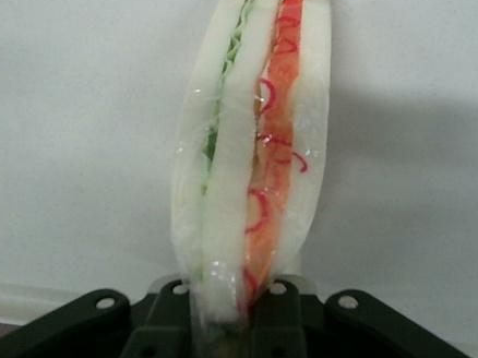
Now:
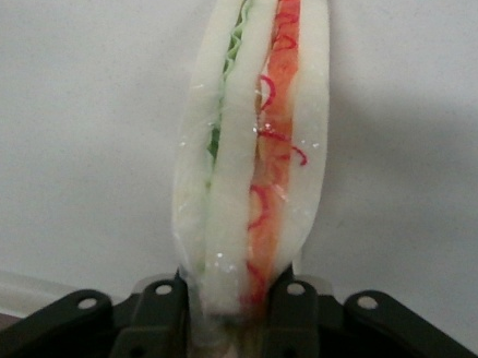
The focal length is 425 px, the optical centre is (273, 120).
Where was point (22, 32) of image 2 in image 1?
[6, 53]
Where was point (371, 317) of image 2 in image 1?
on the gripper
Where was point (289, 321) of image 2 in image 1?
on the gripper
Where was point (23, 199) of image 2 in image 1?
[21, 212]
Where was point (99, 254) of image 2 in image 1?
[98, 259]
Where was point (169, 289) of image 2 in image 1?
on the gripper
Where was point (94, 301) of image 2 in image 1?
on the gripper
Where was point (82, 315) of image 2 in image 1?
on the gripper
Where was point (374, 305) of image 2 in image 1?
on the gripper
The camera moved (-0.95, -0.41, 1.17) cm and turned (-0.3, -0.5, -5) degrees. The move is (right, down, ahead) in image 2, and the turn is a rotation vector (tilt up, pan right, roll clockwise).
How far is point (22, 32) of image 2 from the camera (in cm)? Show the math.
Same point in image 1: (6, 53)
Lens distortion: small
Without the rotation = (6, 53) rotated by (0.3, 0.5, 5) degrees = (18, 28)
Shift in x = 18 - 22 = -4 px, too small to triangulate
Depth ~ 20.6 cm
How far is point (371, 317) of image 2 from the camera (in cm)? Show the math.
Same point in image 1: it moves with the camera, so can't triangulate
Depth ~ 10.3 cm
